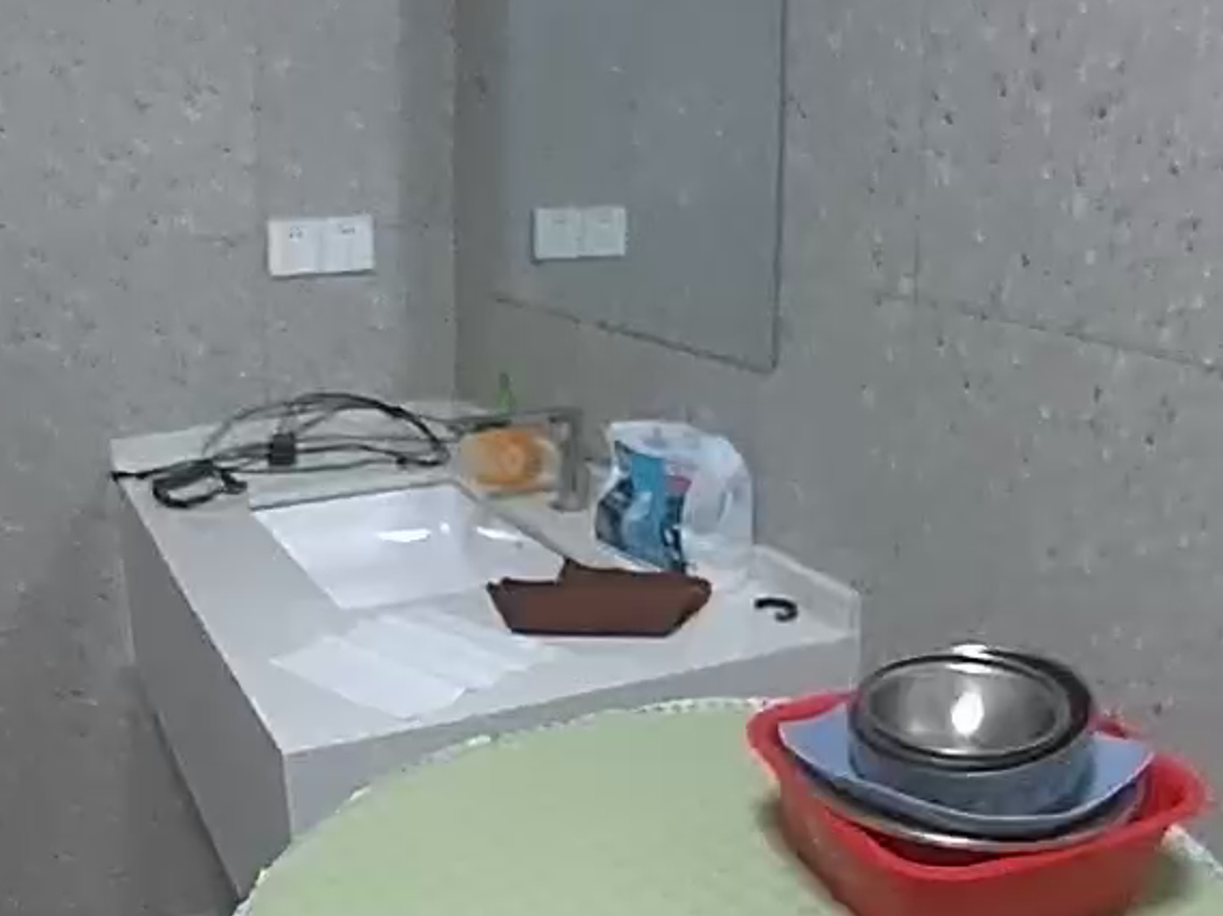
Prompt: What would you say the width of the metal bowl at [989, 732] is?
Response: 13.7 cm

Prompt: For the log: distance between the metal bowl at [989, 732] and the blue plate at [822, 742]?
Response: 9.9 cm

